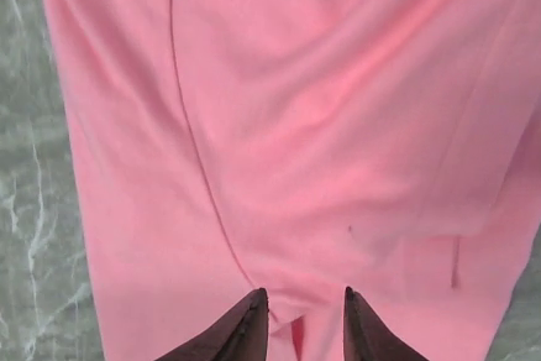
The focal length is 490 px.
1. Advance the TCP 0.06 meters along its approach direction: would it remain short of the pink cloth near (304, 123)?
yes
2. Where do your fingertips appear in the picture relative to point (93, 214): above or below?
below
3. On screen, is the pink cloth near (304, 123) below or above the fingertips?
above
